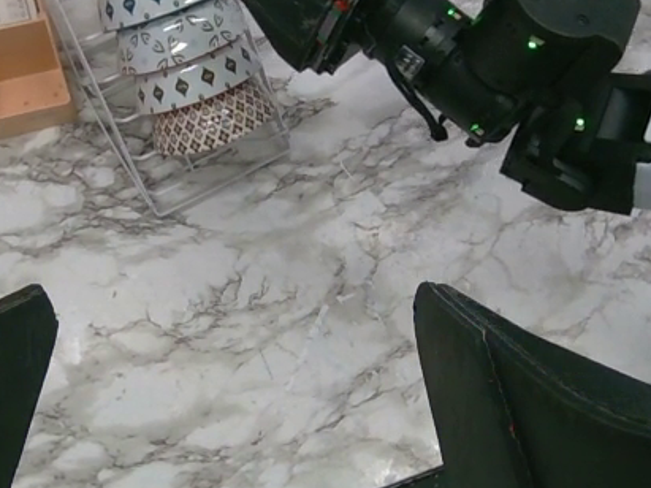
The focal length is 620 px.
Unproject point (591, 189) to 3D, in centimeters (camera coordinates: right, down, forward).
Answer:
(15.9, -3.3, 38.8)

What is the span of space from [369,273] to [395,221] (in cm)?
6.3

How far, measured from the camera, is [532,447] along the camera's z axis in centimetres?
9.0

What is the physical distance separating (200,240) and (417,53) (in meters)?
0.302

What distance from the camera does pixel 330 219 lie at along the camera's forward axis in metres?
0.635

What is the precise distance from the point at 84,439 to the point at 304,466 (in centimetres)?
19.9

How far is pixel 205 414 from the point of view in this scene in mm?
564

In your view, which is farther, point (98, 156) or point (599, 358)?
point (599, 358)

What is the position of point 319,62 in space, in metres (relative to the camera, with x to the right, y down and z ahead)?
(-0.004, -0.120, 0.407)

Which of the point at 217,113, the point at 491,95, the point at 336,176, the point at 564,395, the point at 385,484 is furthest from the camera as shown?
the point at 336,176

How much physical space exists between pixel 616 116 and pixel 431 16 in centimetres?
12.3

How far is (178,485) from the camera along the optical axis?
545mm

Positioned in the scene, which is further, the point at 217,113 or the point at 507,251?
the point at 507,251

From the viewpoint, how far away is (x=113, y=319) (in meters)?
0.565

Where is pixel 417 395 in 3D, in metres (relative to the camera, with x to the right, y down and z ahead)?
(0.087, 0.144, 0.612)

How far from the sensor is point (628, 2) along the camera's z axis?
0.323 metres

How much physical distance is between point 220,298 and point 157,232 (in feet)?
0.294

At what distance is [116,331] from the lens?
0.563 m

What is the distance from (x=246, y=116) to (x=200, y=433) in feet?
0.936

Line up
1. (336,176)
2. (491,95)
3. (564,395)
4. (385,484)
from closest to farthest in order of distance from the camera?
(564,395) < (491,95) < (385,484) < (336,176)

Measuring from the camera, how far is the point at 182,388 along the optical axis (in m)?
0.565

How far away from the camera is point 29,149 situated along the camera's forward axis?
0.584 m

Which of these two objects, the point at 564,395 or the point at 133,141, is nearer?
the point at 564,395
